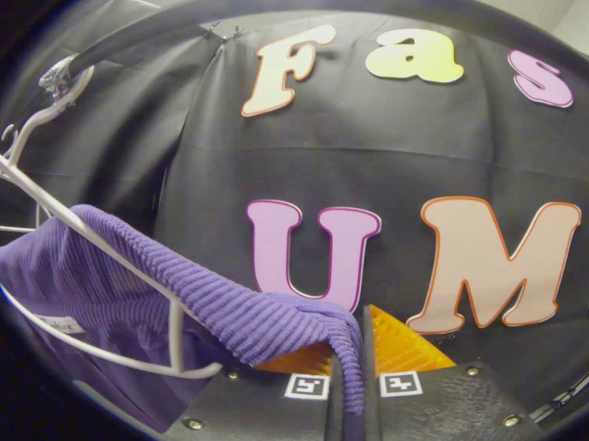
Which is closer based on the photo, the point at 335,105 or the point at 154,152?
the point at 335,105

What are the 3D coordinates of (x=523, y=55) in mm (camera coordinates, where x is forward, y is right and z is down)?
(273, 590, -530)

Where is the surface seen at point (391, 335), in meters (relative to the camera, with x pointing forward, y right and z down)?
(0.095, 0.041, 0.062)

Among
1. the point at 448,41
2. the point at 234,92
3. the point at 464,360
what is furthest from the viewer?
the point at 234,92

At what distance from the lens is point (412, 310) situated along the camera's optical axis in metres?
0.37

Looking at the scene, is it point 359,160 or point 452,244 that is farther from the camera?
point 359,160

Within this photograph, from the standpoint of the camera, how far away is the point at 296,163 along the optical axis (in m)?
0.50

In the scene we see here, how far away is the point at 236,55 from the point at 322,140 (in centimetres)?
63.3

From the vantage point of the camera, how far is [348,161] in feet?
1.47

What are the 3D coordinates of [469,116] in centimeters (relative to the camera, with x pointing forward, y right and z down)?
(34.8, 33.7, -23.9)

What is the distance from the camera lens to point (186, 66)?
2.108 feet

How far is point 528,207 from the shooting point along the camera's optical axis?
0.28 meters

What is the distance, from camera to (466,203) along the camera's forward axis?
314mm

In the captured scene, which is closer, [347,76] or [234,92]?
[347,76]

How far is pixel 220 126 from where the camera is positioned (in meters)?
0.63

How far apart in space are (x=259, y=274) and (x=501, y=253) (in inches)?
19.08

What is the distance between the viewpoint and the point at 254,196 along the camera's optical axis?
54.2cm

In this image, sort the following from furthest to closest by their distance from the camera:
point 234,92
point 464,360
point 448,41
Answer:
point 234,92 > point 448,41 > point 464,360

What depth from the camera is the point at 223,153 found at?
605 millimetres

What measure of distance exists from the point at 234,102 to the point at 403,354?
75.2 cm

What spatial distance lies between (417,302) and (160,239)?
0.67m

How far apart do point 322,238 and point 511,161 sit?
0.41 m

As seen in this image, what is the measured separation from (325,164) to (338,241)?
0.577 ft
